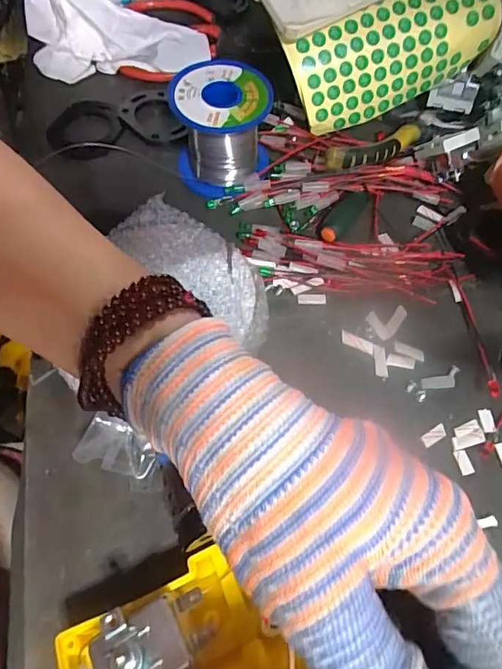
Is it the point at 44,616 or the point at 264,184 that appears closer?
the point at 44,616

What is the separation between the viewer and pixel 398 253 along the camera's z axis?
32.1cm

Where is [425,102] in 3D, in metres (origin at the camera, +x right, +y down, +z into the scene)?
(0.140, -0.185, 0.376)

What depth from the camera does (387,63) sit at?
343 mm

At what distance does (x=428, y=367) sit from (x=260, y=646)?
0.170 m

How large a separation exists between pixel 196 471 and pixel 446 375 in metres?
0.198

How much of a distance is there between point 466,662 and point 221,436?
9.0 centimetres

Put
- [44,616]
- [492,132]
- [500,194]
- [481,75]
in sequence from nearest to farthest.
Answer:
[44,616]
[500,194]
[492,132]
[481,75]

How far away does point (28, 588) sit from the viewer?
24.2 cm

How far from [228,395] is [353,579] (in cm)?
5.8

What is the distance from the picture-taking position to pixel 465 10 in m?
0.335

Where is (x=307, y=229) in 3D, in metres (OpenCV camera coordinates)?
(0.040, -0.074, 0.337)

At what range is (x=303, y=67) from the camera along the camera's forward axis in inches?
13.59

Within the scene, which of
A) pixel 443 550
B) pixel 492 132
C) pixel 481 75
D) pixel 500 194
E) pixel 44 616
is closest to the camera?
pixel 443 550

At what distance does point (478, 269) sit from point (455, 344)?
63 millimetres

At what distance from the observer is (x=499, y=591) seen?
0.131 metres

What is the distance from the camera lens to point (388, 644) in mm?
123

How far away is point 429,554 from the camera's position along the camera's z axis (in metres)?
0.130

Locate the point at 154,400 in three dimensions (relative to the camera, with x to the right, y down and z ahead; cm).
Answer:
(-2.8, 1.9, 14.9)

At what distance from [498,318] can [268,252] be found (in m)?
0.156

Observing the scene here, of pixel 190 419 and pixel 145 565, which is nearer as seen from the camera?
pixel 190 419

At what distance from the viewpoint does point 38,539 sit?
250mm

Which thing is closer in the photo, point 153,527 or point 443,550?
point 443,550
